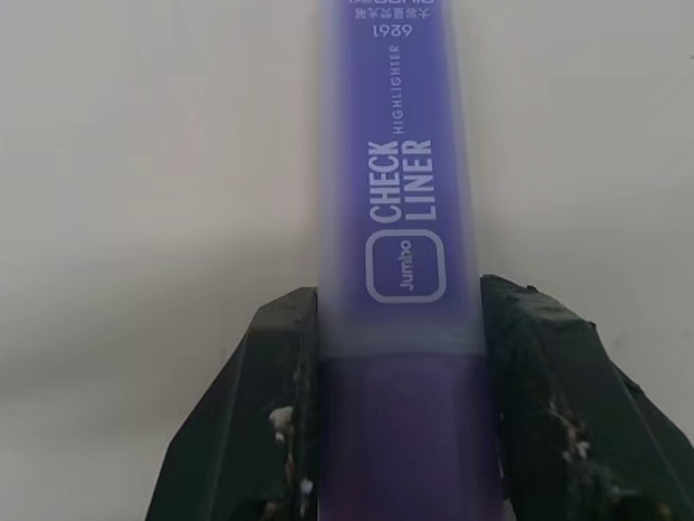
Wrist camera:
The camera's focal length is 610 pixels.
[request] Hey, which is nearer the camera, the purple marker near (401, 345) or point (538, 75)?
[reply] purple marker near (401, 345)
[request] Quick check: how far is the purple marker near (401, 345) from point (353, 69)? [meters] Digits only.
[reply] 0.048
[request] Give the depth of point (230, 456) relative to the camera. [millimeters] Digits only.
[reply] 61
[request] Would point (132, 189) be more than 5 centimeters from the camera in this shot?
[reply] yes
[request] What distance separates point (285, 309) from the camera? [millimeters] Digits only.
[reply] 86
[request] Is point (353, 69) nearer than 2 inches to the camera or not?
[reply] no
